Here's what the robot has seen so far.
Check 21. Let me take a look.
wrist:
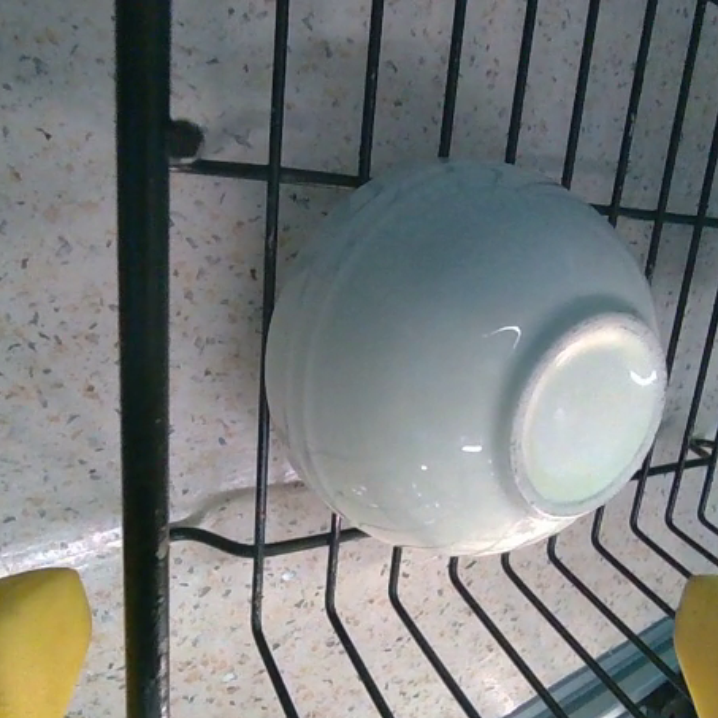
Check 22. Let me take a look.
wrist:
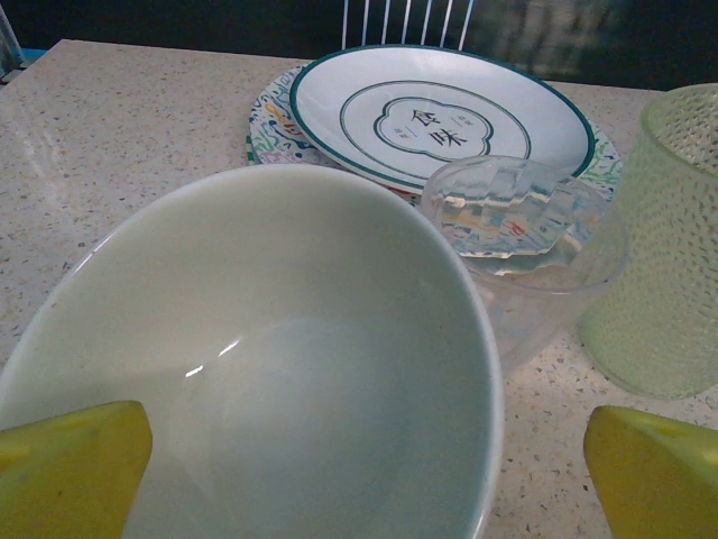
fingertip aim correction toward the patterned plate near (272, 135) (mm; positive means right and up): -61, +22
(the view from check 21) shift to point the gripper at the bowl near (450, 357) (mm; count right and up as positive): +14, +19
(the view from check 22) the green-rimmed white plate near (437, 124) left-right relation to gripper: right
